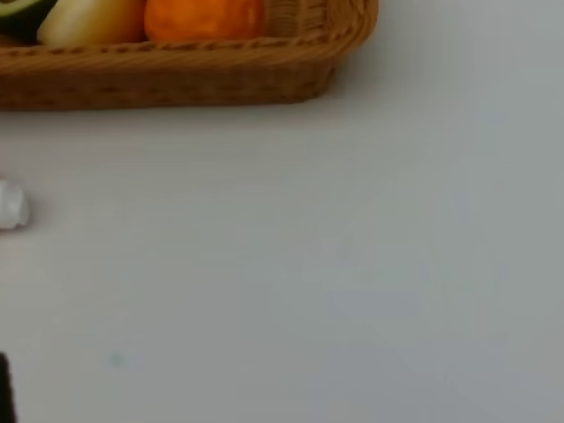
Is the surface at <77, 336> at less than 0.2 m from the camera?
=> no
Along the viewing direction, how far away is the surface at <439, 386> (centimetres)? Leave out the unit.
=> 39.5
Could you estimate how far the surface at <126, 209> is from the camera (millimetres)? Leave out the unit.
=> 488
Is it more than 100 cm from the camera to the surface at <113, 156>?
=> no
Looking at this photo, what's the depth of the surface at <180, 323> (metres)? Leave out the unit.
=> 0.433
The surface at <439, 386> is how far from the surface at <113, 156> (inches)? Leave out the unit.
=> 9.4
